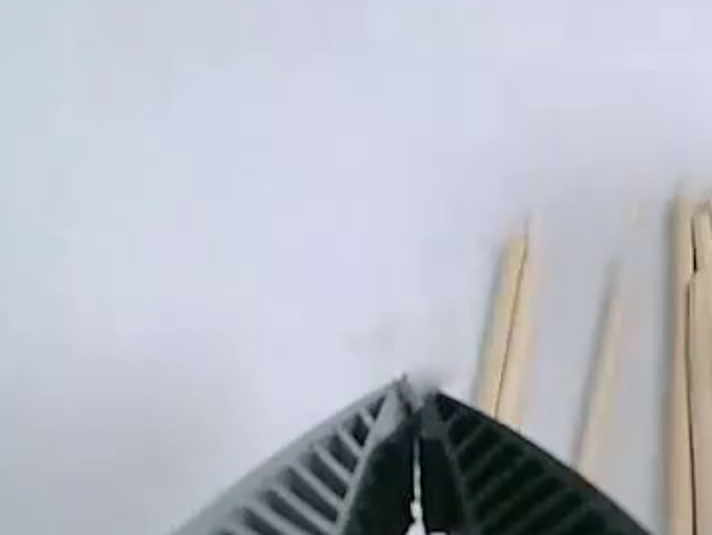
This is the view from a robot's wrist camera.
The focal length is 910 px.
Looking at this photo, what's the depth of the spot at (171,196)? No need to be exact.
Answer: 0.30m.
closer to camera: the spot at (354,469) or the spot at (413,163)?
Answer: Looks like the spot at (354,469).
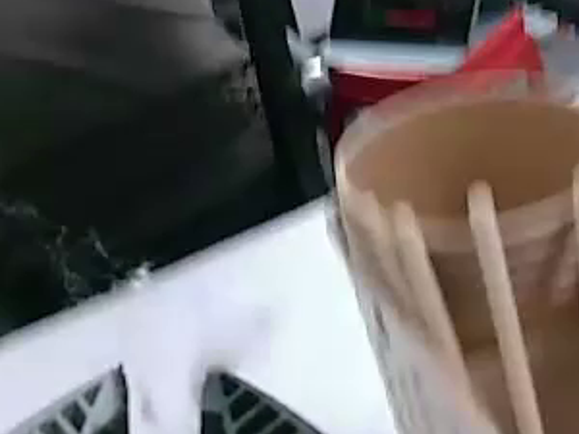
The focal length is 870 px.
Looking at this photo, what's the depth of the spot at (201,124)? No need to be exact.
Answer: 0.87m.
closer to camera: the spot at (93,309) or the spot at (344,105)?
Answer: Looks like the spot at (93,309).
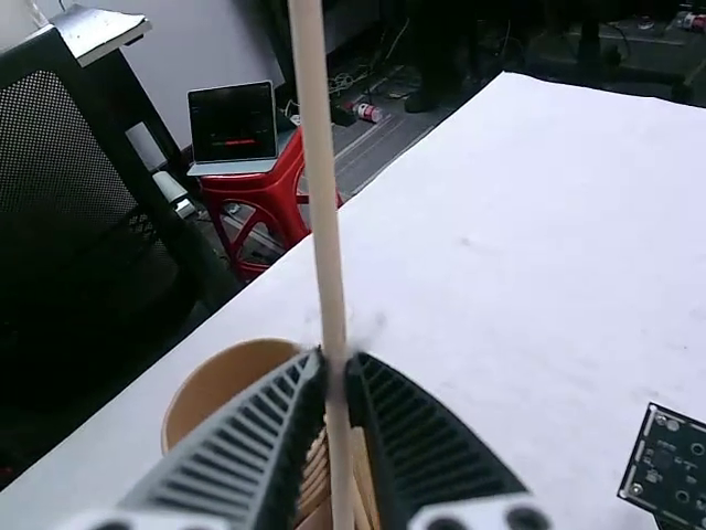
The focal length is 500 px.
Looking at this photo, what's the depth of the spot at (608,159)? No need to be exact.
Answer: 0.53m.
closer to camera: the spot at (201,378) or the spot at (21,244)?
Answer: Looks like the spot at (201,378).
